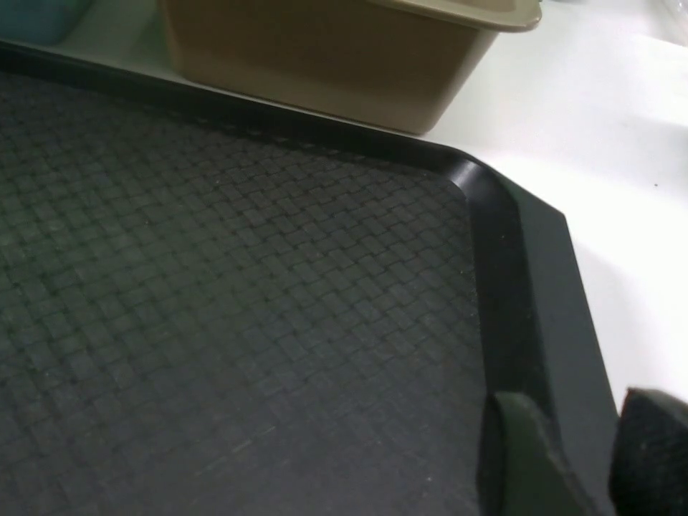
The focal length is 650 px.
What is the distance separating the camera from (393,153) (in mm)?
358

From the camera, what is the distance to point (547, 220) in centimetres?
31.1

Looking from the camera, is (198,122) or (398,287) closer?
(398,287)

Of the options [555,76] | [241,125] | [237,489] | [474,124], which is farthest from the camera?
[555,76]

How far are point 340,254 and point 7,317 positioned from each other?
0.135m

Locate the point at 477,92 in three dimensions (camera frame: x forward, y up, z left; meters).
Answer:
(0.449, 0.114, -0.092)

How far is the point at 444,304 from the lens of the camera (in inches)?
11.18

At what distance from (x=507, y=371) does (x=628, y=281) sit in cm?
11.9

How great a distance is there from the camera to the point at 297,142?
35.0cm

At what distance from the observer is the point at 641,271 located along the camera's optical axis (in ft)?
1.127

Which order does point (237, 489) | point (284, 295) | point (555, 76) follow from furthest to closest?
point (555, 76) → point (284, 295) → point (237, 489)

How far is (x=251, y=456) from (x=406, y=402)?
0.063 m

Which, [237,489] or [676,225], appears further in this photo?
[676,225]

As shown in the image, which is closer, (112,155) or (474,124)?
(112,155)

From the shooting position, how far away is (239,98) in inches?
14.01

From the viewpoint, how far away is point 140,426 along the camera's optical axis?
0.212 m

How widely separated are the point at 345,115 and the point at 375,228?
11.5cm

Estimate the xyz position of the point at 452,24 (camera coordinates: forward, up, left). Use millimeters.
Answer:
(328, 117, -54)

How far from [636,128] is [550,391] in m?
0.295

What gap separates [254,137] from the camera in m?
0.346

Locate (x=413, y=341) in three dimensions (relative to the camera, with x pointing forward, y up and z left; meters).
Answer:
(0.264, -0.034, -0.028)

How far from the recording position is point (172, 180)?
0.998ft
